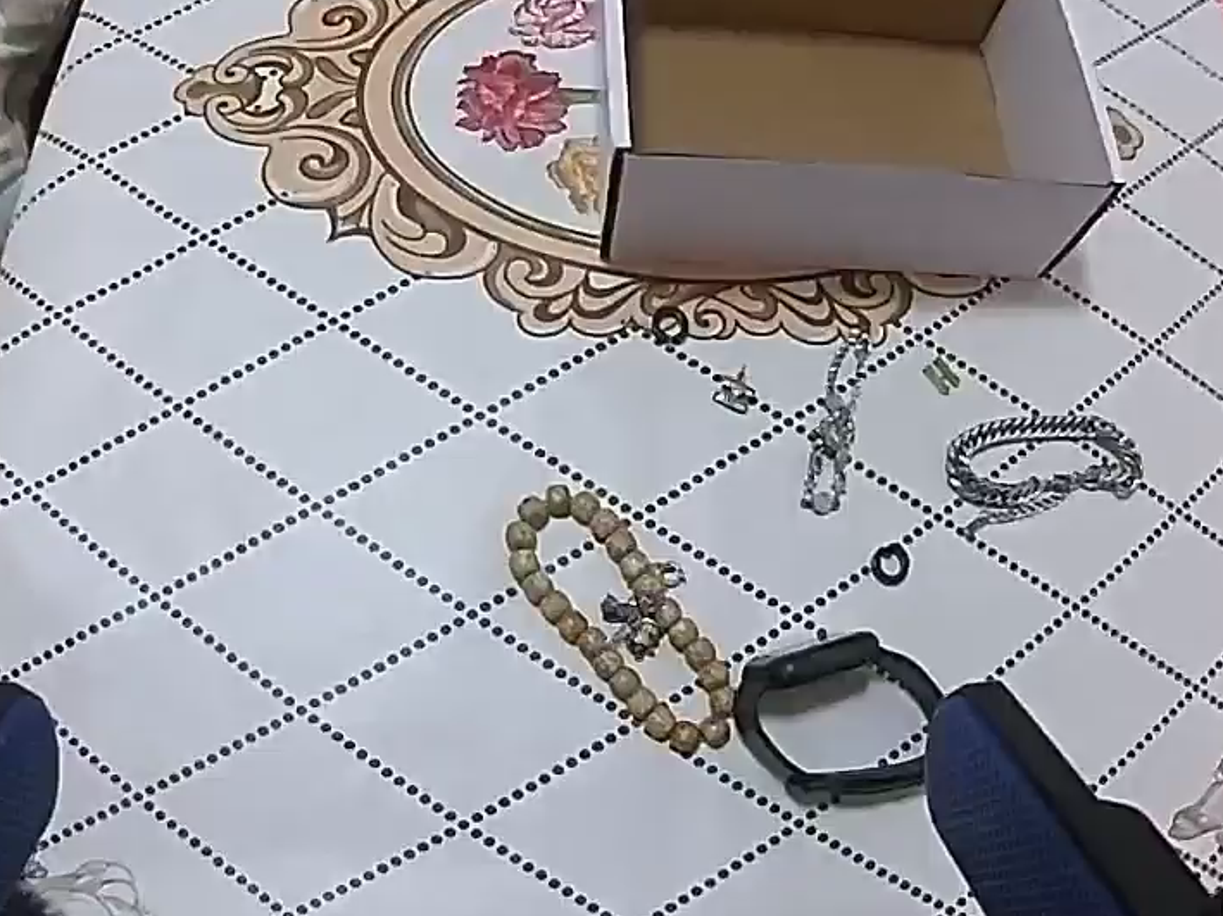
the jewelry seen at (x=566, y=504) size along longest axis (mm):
100
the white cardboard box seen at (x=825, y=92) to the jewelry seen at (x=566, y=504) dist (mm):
199
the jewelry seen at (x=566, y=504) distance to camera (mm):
337
